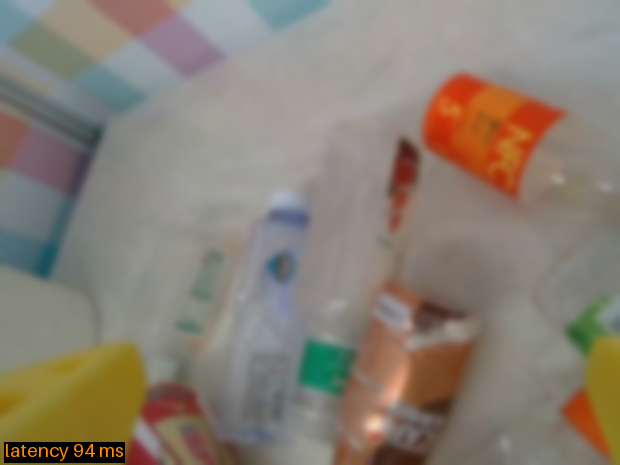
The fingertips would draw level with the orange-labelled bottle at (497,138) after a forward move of 173 millimetres.
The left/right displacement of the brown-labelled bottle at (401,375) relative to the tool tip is 21 millimetres to the right.
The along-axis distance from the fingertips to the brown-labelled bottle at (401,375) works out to 93 millimetres.
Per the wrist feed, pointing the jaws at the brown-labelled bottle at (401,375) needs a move down.
